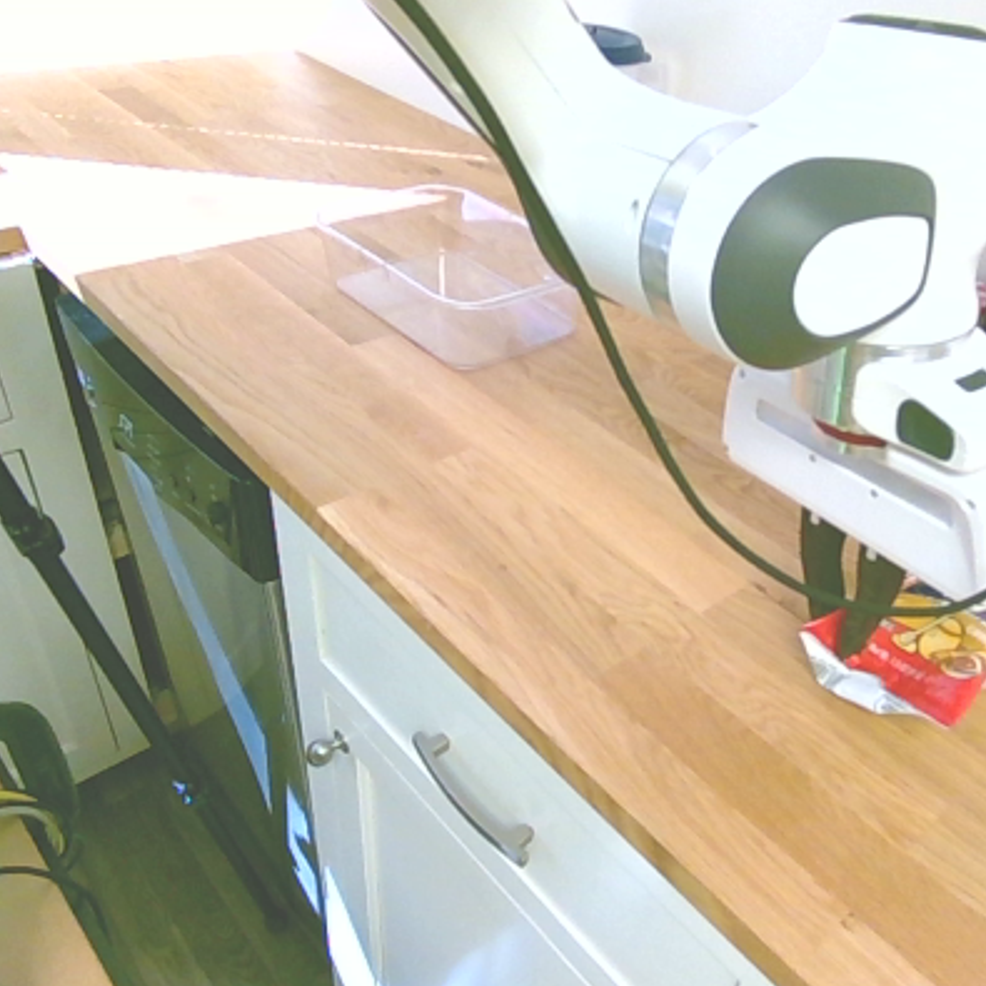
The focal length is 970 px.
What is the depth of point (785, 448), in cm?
55.0
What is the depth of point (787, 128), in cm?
37.0
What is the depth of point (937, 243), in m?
0.39
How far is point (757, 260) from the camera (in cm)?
35.8
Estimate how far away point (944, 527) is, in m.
0.47
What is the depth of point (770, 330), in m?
0.37
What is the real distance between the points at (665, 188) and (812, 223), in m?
0.07
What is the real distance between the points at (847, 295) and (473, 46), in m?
0.17
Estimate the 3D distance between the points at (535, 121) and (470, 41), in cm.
4.7
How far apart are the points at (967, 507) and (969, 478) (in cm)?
1.8
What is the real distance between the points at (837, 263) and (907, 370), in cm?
9.9
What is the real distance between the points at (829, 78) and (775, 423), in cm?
20.9
